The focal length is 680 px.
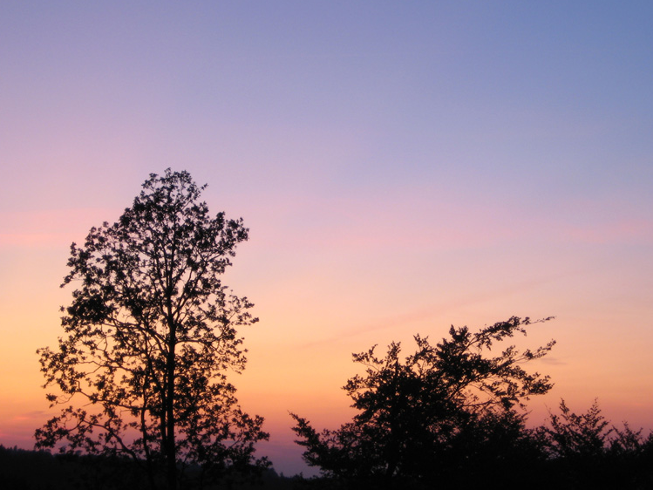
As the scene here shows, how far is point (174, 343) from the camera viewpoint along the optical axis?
2718cm

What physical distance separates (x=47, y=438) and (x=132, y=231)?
8.46 meters

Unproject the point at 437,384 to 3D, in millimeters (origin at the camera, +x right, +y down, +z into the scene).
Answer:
(4384, 5540, 26706)

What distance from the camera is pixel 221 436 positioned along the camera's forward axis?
1063 inches

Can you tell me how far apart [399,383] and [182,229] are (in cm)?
1075

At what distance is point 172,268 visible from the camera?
27857mm

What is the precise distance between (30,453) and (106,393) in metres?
58.4

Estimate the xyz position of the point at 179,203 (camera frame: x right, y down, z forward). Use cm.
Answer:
(-602, -170, 2821)

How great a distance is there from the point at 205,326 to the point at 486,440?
1193cm

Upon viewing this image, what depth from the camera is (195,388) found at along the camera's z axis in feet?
88.3

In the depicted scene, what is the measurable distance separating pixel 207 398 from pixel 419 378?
331 inches

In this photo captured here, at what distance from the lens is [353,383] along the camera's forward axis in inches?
1097

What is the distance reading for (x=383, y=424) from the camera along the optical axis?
26.9 m

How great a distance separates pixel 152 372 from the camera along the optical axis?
27.1 m

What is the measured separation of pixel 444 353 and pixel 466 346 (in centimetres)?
105

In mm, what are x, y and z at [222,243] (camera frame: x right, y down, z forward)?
(-4266, -52, 28339)

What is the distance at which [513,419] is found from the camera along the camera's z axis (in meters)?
27.3

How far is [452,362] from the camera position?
86.9 ft
